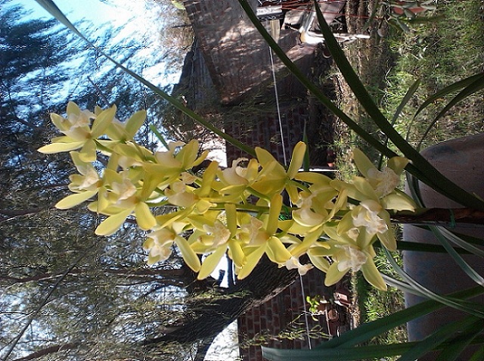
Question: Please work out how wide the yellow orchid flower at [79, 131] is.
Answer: About 88 millimeters

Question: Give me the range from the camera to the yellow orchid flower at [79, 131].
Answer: About 736 millimeters

